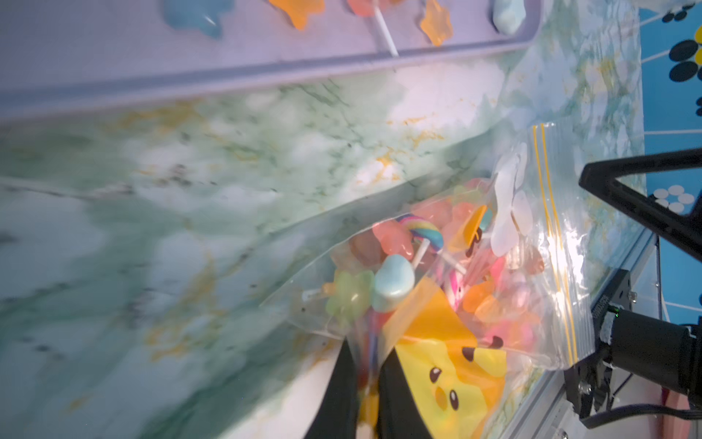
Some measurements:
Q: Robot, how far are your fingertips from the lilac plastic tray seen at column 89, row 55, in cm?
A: That's about 12.3 centimetres.
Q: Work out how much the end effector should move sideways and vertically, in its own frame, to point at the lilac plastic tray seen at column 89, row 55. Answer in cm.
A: The gripper should go 7.9 centimetres left and 9.2 centimetres up.
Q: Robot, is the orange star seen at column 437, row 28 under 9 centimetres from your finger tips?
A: No
